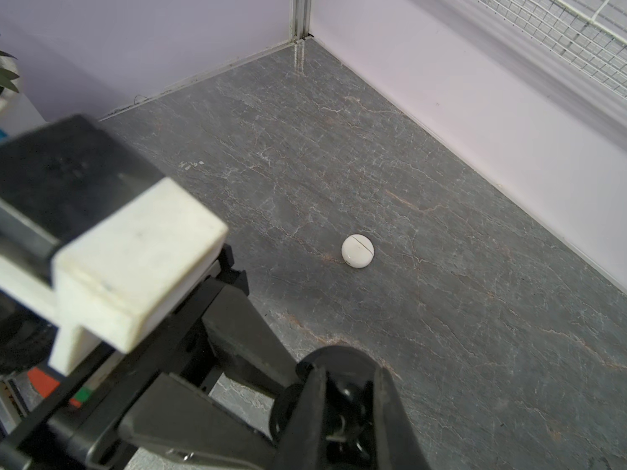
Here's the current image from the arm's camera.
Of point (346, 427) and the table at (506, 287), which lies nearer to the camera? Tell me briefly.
Closer: point (346, 427)

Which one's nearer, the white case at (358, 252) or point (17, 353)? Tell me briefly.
point (17, 353)

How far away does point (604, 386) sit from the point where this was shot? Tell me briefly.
About 0.38 metres from the camera.

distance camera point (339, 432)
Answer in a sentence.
The camera is 0.09 metres from point (339, 432).

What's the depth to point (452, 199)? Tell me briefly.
Around 0.51 metres.

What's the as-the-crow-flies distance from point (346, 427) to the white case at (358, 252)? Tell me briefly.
Roughly 0.34 metres in a straight line.

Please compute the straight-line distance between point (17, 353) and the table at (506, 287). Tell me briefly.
About 0.54 metres apart.

